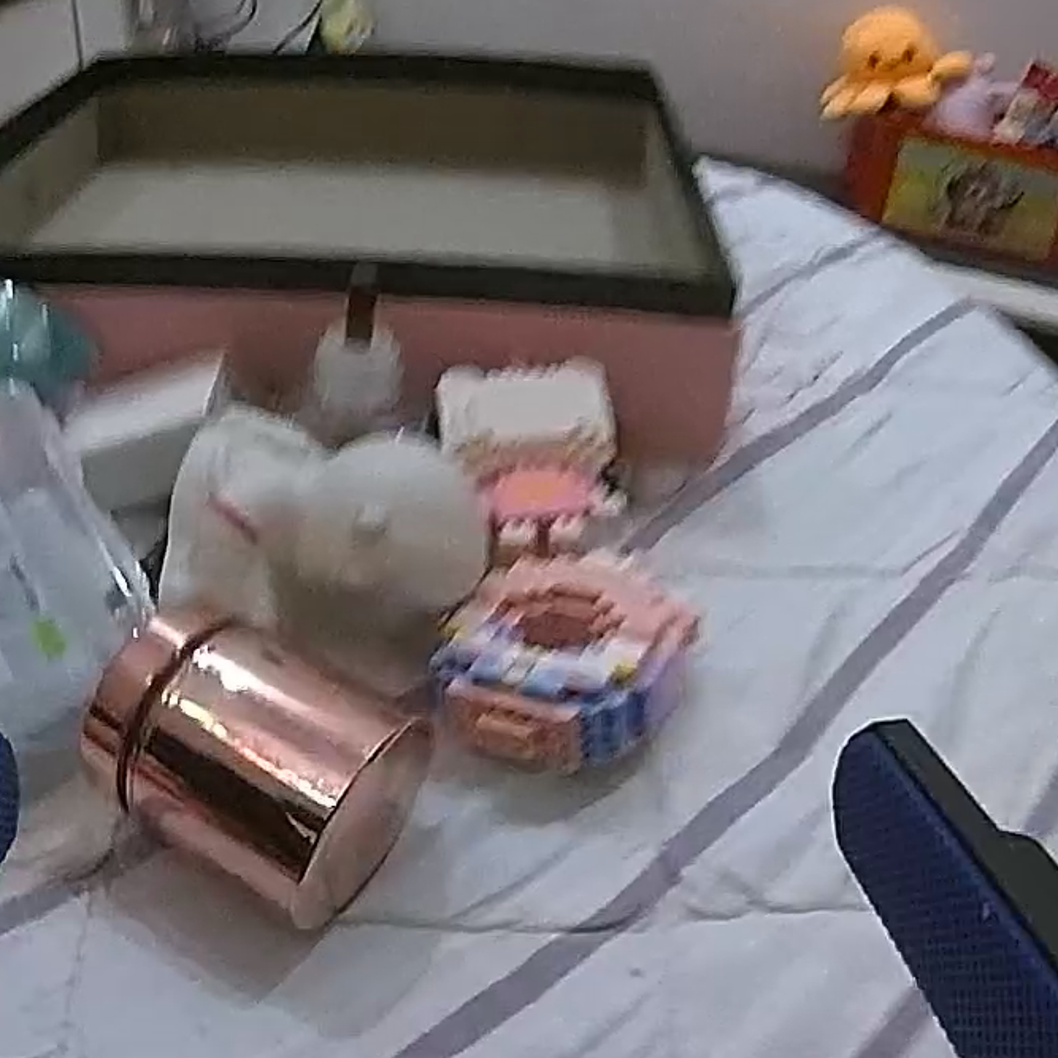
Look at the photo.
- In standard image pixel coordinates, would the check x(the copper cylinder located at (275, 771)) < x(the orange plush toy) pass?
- Yes
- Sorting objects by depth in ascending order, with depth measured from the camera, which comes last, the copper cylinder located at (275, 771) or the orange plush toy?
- The orange plush toy
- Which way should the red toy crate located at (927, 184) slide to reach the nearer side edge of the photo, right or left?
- Right
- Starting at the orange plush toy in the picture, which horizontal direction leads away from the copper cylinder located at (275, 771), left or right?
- Right
